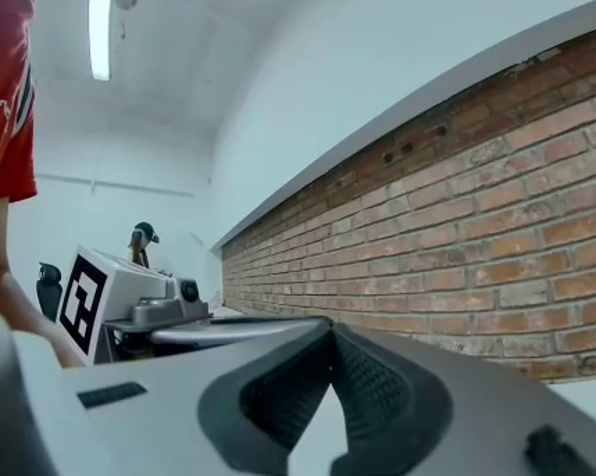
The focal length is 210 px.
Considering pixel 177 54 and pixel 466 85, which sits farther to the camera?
pixel 177 54

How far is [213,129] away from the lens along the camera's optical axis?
9.388ft

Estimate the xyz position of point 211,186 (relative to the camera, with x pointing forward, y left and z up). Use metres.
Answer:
(2.670, 1.139, 0.656)

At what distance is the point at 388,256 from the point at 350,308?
263 millimetres

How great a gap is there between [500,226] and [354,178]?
530 mm

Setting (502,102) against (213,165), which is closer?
(502,102)

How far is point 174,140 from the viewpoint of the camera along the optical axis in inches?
102.19

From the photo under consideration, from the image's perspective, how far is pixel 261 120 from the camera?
4.234 feet

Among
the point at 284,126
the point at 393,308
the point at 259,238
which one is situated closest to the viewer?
the point at 393,308

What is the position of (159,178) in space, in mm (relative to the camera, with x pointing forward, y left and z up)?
(2450, 1791, 726)

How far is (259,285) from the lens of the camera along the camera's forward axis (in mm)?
1522

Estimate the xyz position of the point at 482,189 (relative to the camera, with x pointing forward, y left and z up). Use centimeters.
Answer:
(38.8, -44.8, 11.5)

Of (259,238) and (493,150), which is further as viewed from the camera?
(259,238)

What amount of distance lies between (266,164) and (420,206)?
0.880 meters

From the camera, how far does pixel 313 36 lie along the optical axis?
0.841 meters

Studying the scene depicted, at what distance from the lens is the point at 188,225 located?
101.18 inches

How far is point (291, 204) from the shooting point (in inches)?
46.48

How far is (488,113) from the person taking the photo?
1.159 ft

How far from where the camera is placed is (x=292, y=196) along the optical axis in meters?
1.167

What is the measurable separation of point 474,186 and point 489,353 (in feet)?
1.382

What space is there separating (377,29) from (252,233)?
1.507m

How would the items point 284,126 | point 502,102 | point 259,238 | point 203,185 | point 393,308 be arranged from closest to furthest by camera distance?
point 502,102
point 393,308
point 284,126
point 259,238
point 203,185

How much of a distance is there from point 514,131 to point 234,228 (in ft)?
5.583
